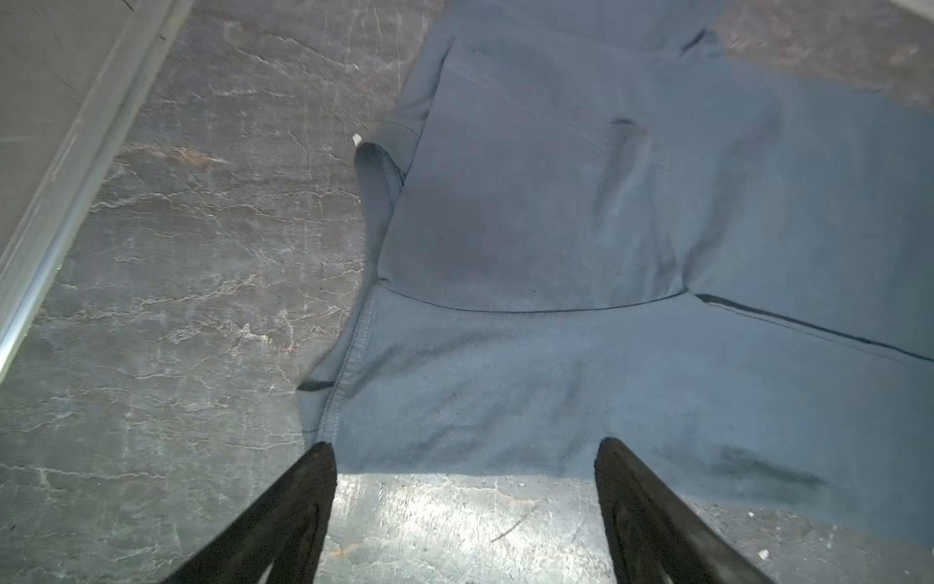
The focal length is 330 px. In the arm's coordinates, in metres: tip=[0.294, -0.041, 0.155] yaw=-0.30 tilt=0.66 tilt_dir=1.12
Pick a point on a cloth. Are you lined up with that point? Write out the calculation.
Cloth: at (650, 220)
Spot straight below the gripper: (440, 395)
Gap right in the image ~ 0.166 m
Gap up in the image ~ 0.124 m
Image right, in the arm's axes = (cos(yaw), sin(yaw)) = (cos(-0.30), sin(-0.30)) = (0.955, -0.296)
Image up, in the arm's axes = (-sin(yaw), cos(yaw)) = (0.296, 0.955)
Move = gap right * image right + gap up * image up = 0.166 * (0.955, -0.296) + 0.124 * (0.296, 0.955) = (0.195, 0.069) m
Target = tip + move = (0.294, -0.041) + (0.195, 0.069) = (0.489, 0.028) m
Length of the move = sqrt(0.195**2 + 0.069**2) = 0.207 m
Lined up (within 0.02 m)? 0.207 >= 0.02, so no
